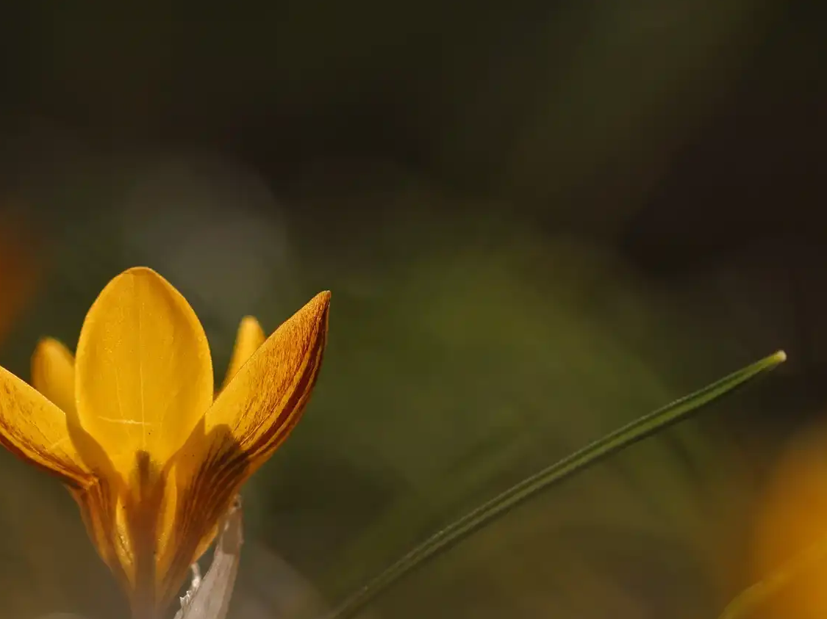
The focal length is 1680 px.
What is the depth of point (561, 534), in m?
0.238
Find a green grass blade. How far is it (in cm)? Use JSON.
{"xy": [526, 495], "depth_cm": 15.6}
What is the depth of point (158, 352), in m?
0.154
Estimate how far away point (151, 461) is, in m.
0.159
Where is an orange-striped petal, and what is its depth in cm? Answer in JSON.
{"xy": [241, 436], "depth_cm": 15.5}
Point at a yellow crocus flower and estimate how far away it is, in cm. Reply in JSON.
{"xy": [148, 423], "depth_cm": 15.6}
